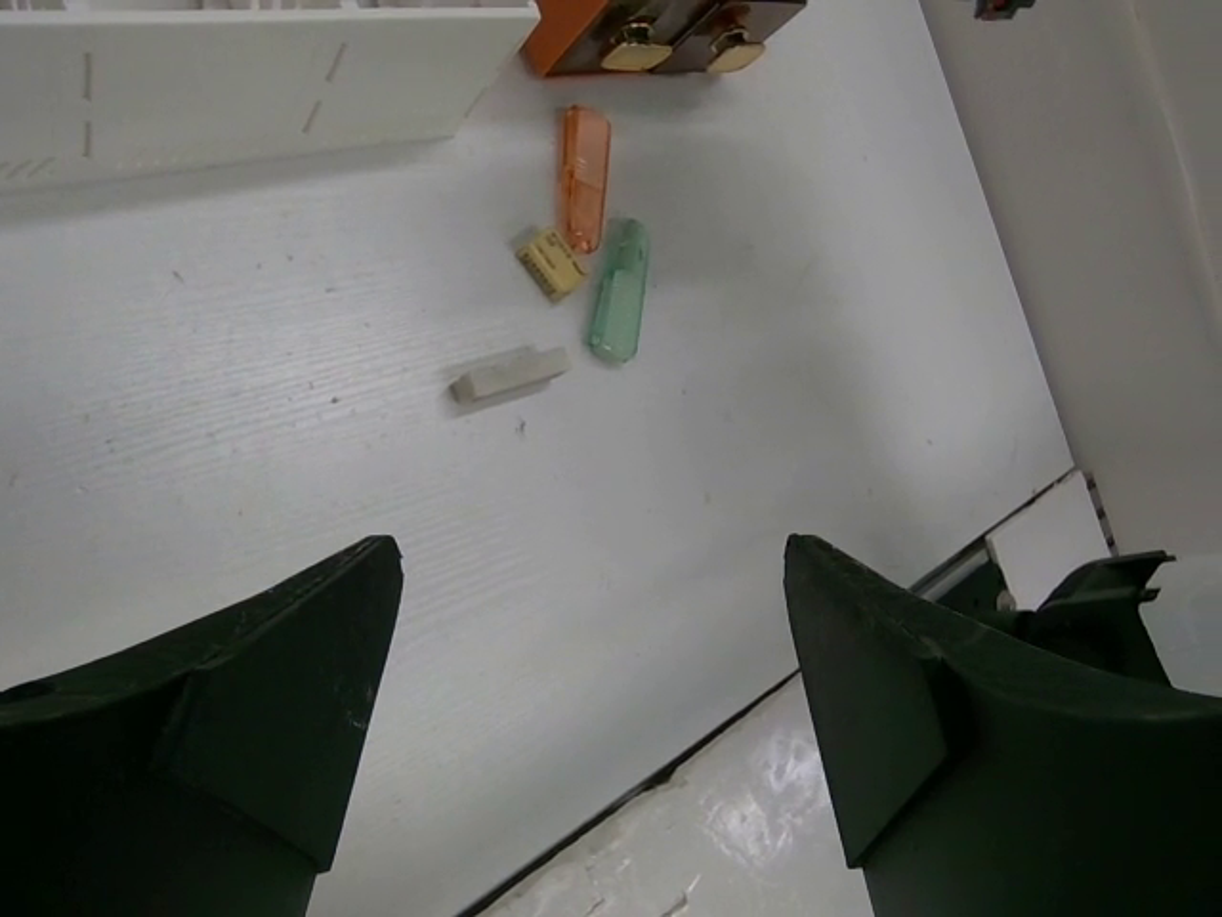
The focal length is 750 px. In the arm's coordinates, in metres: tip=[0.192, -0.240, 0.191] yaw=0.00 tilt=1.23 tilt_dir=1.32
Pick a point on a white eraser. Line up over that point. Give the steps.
White eraser: at (531, 367)
Spot straight below the gripper: (334, 610)
Error right in the image: about 0.074 m
Error up in the image: about 0.114 m
Image right, in the arm's axes = (cos(yaw), sin(yaw)) = (cos(0.00), sin(0.00)) = (1.000, 0.000)
Image up, in the arm's axes = (-sin(yaw), cos(yaw)) = (0.000, 1.000)
Move = error right * image right + error up * image up = 0.074 * (1.000, 0.000) + 0.114 * (0.000, 1.000) = (0.074, 0.114) m
Target = tip + move = (0.192, -0.240) + (0.074, 0.114) = (0.266, -0.126) m
Distance to move = sqrt(0.074^2 + 0.114^2) = 0.136 m
Lined up already (within 0.02 m)? 0.136 >= 0.02, so no
